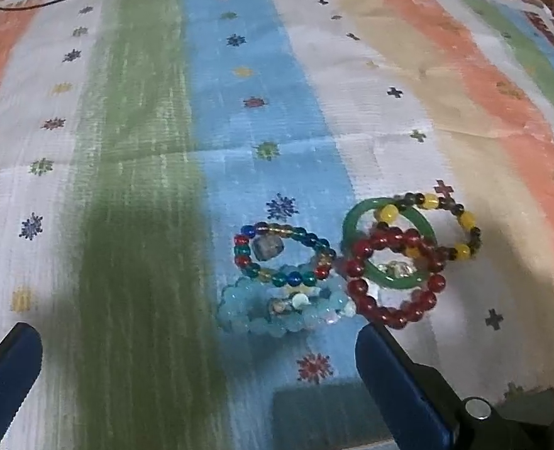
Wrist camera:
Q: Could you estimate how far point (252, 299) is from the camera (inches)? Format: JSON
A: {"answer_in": 9.5}
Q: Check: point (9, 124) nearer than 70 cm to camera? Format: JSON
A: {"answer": true}
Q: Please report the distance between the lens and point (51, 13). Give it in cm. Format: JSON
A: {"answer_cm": 42.2}
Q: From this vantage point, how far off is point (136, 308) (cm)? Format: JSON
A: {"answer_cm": 22.6}
